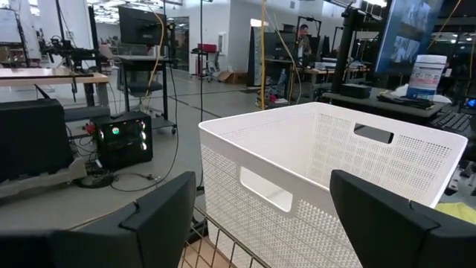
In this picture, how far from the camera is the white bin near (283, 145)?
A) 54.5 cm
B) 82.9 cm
A) 54.5 cm
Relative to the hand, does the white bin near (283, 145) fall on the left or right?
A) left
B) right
B) right
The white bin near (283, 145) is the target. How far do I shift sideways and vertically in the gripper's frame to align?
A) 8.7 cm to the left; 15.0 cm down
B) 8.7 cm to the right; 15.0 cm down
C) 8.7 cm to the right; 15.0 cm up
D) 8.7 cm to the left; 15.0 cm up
B) 8.7 cm to the right; 15.0 cm down
